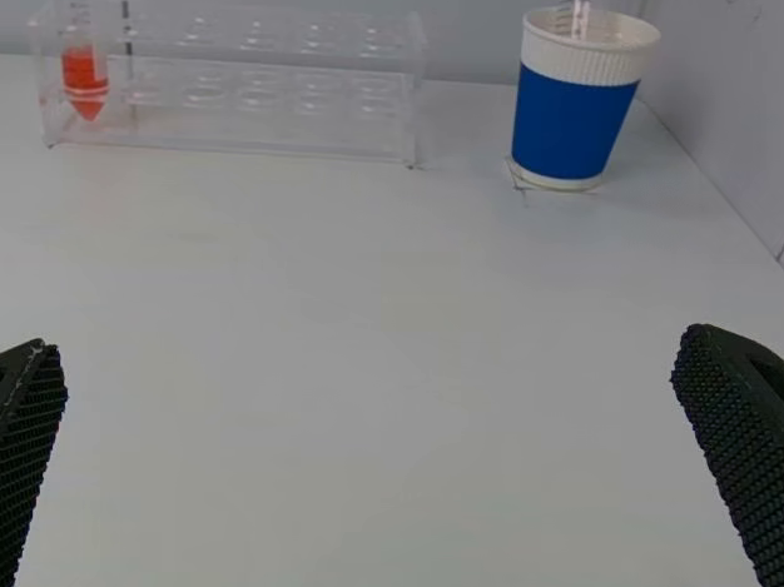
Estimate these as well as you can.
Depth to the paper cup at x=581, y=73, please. The depth is 45.0 cm.
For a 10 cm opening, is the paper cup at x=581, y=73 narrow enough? yes
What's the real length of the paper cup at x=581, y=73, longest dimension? About 10.7 cm, I think.
